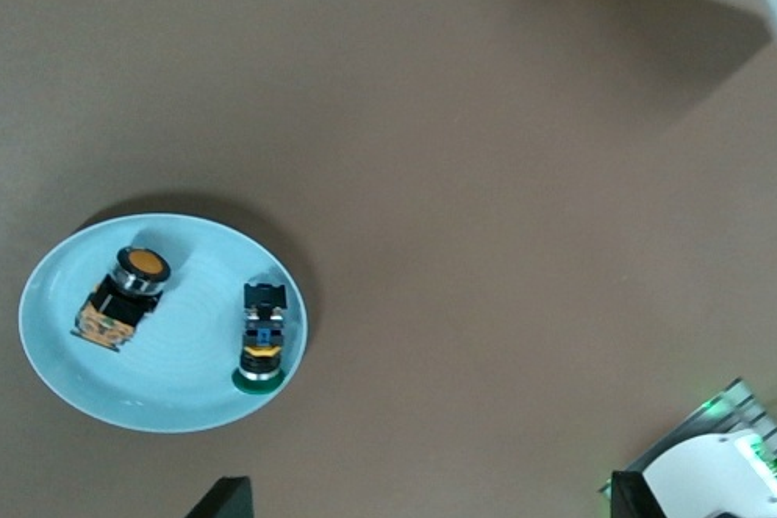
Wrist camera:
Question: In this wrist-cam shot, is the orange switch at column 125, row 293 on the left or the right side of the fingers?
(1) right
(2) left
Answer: 2

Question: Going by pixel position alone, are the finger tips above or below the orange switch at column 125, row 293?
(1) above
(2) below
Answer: 2

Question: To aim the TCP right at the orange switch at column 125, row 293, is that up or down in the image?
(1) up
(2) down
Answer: 1

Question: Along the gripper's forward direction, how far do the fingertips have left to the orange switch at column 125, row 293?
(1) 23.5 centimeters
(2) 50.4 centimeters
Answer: 1

